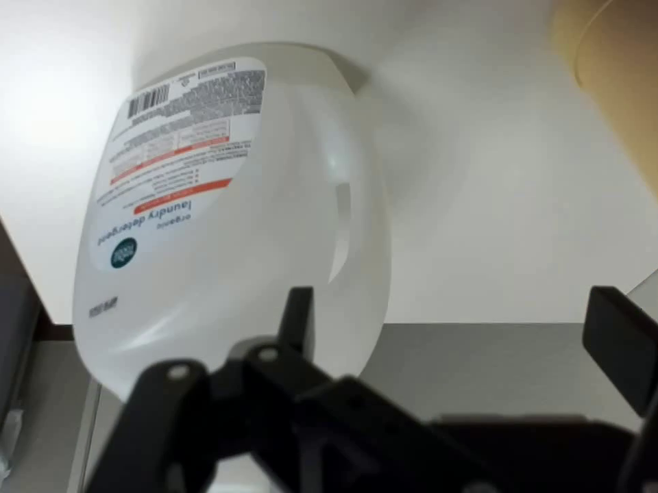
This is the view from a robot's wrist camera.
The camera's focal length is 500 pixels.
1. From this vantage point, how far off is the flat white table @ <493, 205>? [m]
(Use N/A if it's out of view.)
0.512 meters
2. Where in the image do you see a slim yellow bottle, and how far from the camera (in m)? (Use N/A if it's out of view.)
N/A
